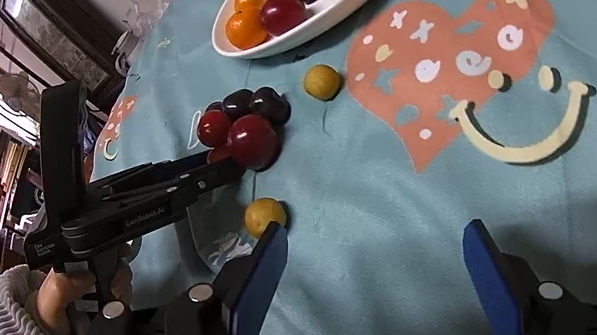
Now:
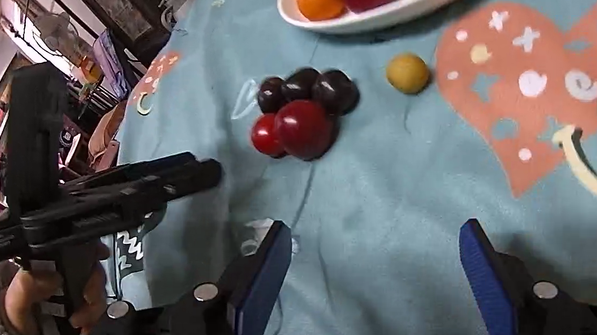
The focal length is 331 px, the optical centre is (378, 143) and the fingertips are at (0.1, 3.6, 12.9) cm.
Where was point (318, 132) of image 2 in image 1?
[266, 142]
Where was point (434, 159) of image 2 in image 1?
[350, 152]
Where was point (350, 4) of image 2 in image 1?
[270, 29]
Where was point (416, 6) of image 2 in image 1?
[324, 20]
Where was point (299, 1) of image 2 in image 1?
[228, 34]
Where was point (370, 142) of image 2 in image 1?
[298, 148]
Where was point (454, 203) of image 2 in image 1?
[370, 187]
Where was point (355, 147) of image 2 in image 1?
[287, 154]
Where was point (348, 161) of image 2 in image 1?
[282, 167]
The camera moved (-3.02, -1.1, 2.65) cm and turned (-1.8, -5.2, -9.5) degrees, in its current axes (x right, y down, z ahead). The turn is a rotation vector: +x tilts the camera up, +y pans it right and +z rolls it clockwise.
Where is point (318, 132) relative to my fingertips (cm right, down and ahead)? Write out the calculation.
In image 1: (266, 142)
Lens distortion: too large to triangulate
Estimated depth ≈ 20.3 cm
Right of the camera = (x − centre x) × depth / focal length = (318 − 378) × 20.3 / 331 = -3.7 cm
Down from the camera = (y − centre y) × depth / focal length = (132 − 143) × 20.3 / 331 = -0.7 cm
Offset = (right, down, depth) − fingertips = (-3.7, -0.7, 20.3) − (0.1, 3.6, 12.9) = (-3.8, -4.3, 7.4) cm
Would closing now pinch that exact spot? no
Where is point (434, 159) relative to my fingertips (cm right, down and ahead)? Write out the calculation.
In image 1: (350, 152)
Lens distortion: small
With the camera's turn undone = (350, 152) rotated by (1.8, 5.2, 9.5) degrees = (380, 139)
Shift in x = 380 − 434 = -54 px
Pixels from centre = 380 − 378 = 2 px
Depth = (focal length × move right − pixels from centre × move ahead) / shift = (331 × (-3.02) − 2 × 2.65) / (-54) = (-999.62 − 5.3) / (-54) = -1004.92 / (-54) = 18.6 cm
Right of the camera = (x − centre x) × depth / focal length = (434 − 378) × 18.6 / 331 = 3.1 cm
Down from the camera = (y − centre y) × depth / focal length = (159 − 143) × 18.6 / 331 = 0.9 cm
Offset = (right, down, depth) − fingertips = (3.1, 0.9, 18.6) − (0.1, 3.6, 12.9) = (3.0, -2.7, 5.7) cm
Would closing now pinch that exact spot? no
